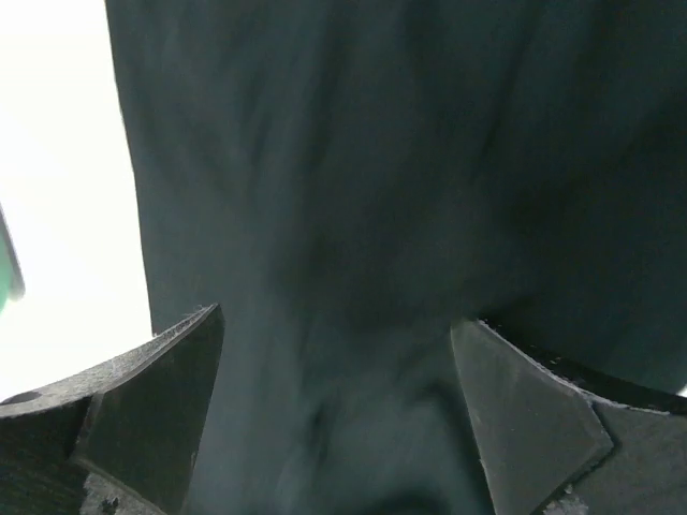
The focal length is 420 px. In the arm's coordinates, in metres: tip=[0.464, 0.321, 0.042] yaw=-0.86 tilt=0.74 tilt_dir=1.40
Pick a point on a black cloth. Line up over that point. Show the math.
Black cloth: at (366, 174)
Spot straight below the gripper: (355, 302)
Offset right in the picture ~ 0.004 m
Offset up in the picture ~ 0.048 m
Picture right, in the arm's axes = (cos(yaw), sin(yaw)) = (cos(-0.86), sin(-0.86)) = (0.652, -0.758)
Picture up, in the arm's axes = (-sin(yaw), cos(yaw)) = (0.758, 0.652)
Move = offset right * picture right + offset up * picture up = 0.004 * (0.652, -0.758) + 0.048 * (0.758, 0.652) = (0.039, 0.028) m
Goal = tip + move = (0.464, 0.321) + (0.039, 0.028) = (0.503, 0.349) m
Distance to move = sqrt(0.039**2 + 0.028**2) = 0.048 m
Already lined up (within 0.02 m)? 0.048 >= 0.02, so no
